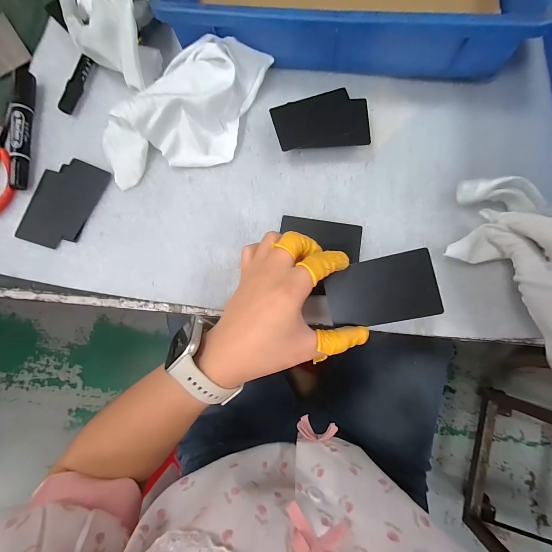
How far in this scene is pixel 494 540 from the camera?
27.92 inches

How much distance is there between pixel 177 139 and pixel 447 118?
0.976 feet

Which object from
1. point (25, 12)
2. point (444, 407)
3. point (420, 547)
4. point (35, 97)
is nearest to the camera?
point (420, 547)

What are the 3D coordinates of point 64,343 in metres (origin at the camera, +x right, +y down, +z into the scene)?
(-0.824, 0.264, 1.056)

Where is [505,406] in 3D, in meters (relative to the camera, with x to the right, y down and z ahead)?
(0.753, 0.426, 0.886)

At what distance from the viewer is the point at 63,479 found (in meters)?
0.21

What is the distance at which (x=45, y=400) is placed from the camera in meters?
1.01

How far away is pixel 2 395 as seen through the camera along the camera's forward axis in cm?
102.0

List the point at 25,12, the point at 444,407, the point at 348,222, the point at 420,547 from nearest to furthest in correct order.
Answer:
the point at 420,547
the point at 348,222
the point at 25,12
the point at 444,407

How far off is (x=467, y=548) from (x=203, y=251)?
4.035 feet

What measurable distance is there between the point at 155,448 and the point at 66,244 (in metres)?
0.23

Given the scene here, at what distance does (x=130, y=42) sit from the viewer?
0.28 m

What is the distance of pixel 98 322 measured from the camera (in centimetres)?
103.2

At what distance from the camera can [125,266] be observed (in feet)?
0.95

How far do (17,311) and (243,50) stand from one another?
129.3cm

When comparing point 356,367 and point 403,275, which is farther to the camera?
point 356,367

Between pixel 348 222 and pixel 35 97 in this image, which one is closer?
pixel 348 222

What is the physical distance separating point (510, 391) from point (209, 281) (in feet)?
3.55

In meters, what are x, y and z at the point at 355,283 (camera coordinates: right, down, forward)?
(0.068, 0.006, 0.232)

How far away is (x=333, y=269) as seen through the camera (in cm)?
20.8

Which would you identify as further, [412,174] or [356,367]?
[356,367]

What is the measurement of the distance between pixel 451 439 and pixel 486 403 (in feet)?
0.65

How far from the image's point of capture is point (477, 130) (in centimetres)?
29.2
